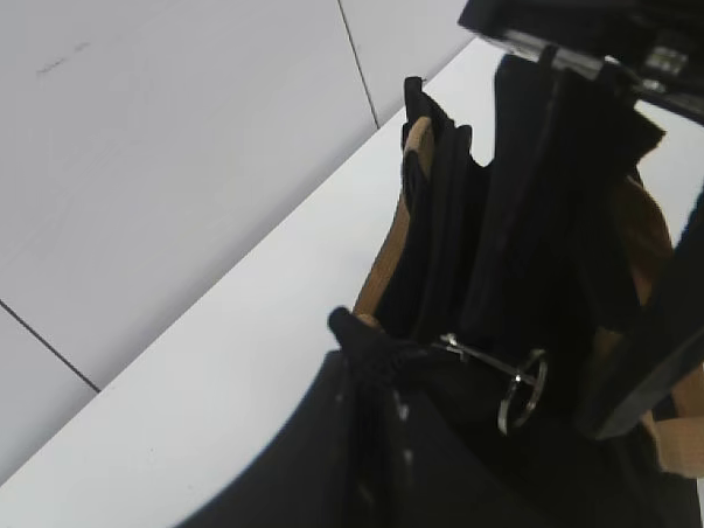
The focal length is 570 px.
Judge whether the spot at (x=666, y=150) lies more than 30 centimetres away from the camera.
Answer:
yep
